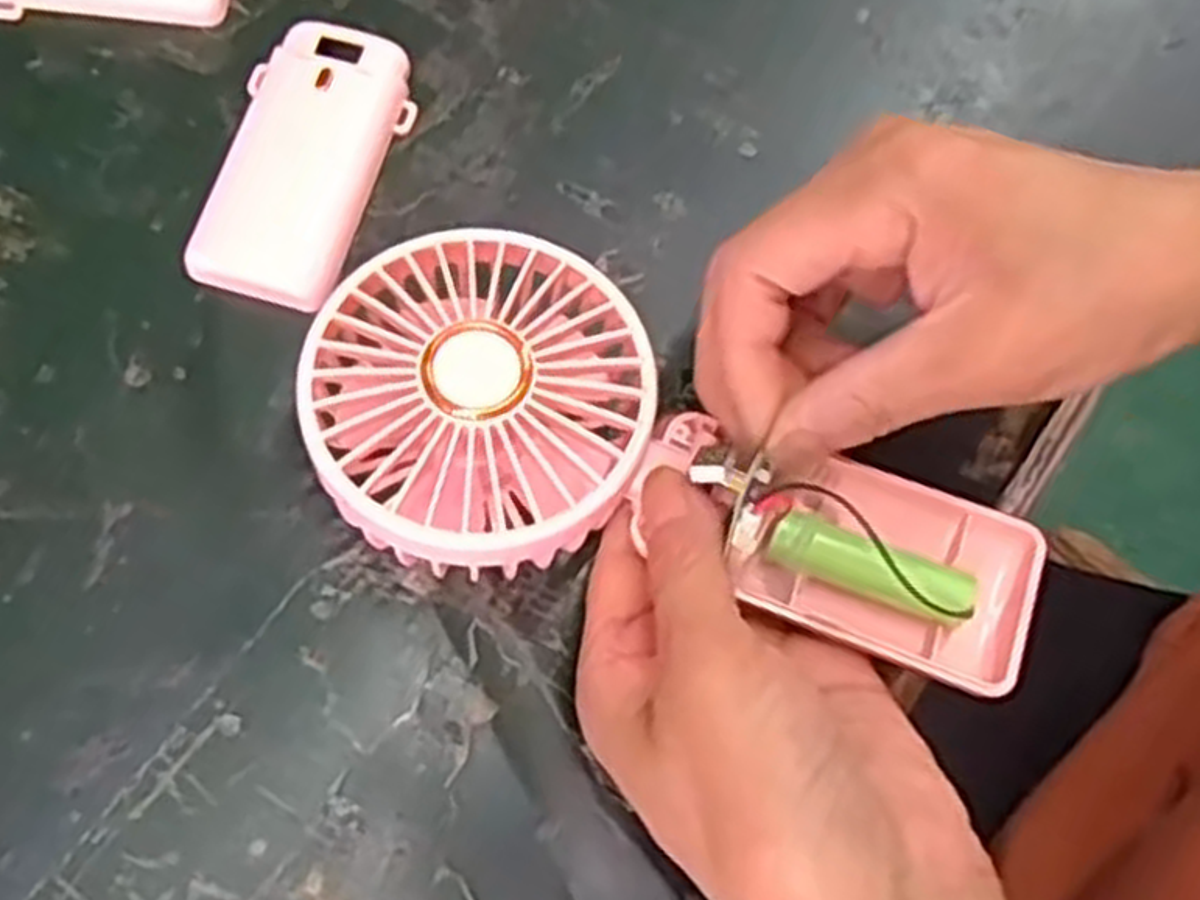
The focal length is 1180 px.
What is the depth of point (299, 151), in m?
0.349
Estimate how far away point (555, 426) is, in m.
0.273
